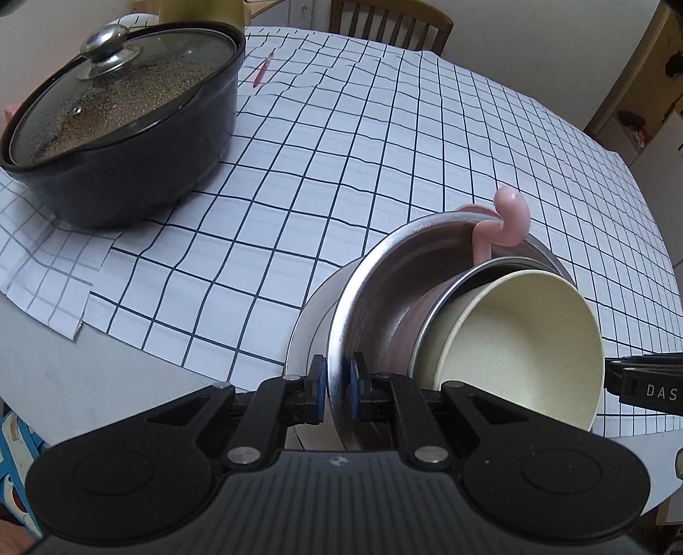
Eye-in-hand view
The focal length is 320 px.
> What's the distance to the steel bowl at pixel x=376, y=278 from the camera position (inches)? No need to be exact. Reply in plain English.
Estimated at 6 inches.
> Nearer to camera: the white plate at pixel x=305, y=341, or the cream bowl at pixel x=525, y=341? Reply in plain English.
The cream bowl is in front.
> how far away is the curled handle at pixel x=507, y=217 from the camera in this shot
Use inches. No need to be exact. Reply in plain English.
Its depth is about 6 inches.
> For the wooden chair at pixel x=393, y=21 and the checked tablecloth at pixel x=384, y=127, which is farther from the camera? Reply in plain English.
The more distant is the wooden chair.
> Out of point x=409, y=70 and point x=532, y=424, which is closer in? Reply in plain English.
Point x=532, y=424, I think.
